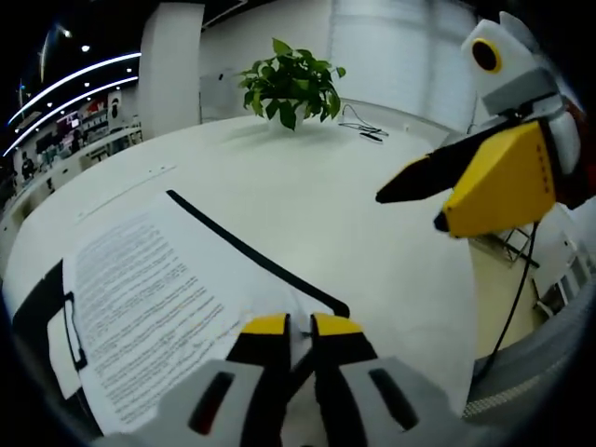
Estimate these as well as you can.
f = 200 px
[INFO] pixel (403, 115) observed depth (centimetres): 164.1
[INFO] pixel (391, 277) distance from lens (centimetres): 17.2
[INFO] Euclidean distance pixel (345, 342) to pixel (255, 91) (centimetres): 70.6
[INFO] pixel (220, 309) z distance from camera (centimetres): 12.5
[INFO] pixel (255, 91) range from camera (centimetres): 54.4
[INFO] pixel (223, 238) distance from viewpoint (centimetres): 18.6
